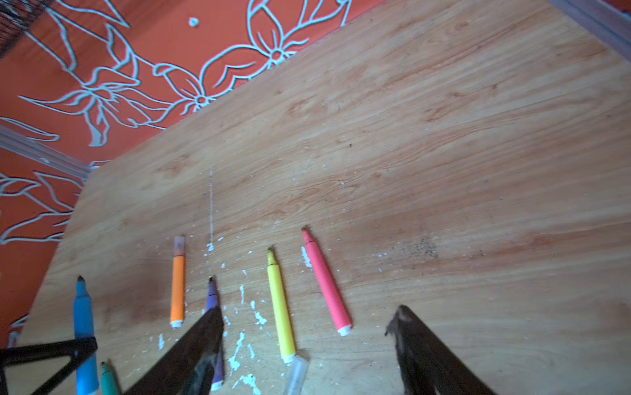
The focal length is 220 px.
<question>Would the orange pen at (178,242) need a longer hook than the pink-red pen at (327,285) to pull it in to the camera?</question>
<answer>Yes</answer>
<question>Seen from the camera, does reaching the pink-red pen at (327,285) from its left put the hand between the orange pen at (178,242) and the pink-red pen at (327,285)?</question>
<answer>Yes</answer>
<question>If the green pen at (108,381) swapped spots with whatever lies at the centre of the frame, would the centre item head left or right?</question>
<answer>Left</answer>
<question>Would the orange pen at (178,242) need a longer hook than the pink-red pen at (327,285) to pull it in to the camera?</question>
<answer>Yes</answer>
<question>A vertical line sweeps across the photo from left to right. Which does it reach last, the pink-red pen at (327,285) or the orange pen at (178,242)?</question>
<answer>The pink-red pen</answer>
